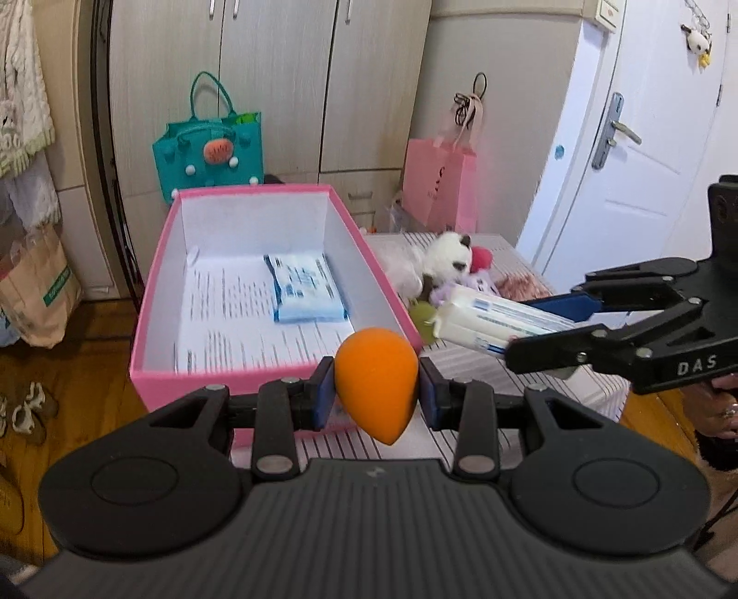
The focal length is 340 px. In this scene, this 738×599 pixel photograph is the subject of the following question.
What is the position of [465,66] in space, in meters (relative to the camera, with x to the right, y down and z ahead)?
(0.291, -0.697, 0.906)

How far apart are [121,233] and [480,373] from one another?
119.6 cm

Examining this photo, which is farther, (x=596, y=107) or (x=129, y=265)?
(x=129, y=265)

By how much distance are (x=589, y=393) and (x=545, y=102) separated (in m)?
0.660

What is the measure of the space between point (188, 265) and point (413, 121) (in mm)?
1090

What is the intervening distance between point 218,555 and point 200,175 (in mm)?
957

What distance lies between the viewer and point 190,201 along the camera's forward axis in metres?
0.385

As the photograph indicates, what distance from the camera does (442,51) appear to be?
0.994 m

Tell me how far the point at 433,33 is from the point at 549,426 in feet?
4.491

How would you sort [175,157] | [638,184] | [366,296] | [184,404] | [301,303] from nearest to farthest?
[184,404] → [366,296] → [301,303] → [175,157] → [638,184]

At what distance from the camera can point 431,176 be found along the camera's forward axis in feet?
3.385

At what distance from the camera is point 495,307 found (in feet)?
0.563

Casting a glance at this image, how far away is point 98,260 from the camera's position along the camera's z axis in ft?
3.415

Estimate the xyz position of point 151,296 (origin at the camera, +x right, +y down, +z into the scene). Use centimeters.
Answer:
(-18.0, 0.9, 23.7)

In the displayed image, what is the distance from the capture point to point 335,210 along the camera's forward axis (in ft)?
1.389

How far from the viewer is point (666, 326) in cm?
11.1

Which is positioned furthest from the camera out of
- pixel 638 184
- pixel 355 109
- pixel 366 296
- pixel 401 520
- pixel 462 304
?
pixel 355 109

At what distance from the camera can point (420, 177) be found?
1075 millimetres

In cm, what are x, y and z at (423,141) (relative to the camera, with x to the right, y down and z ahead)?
(16.5, -47.3, 105.4)

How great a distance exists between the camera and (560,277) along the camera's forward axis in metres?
0.972

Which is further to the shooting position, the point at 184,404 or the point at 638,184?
the point at 638,184

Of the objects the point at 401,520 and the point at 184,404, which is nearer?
the point at 401,520

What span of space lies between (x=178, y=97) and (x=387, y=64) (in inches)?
27.65
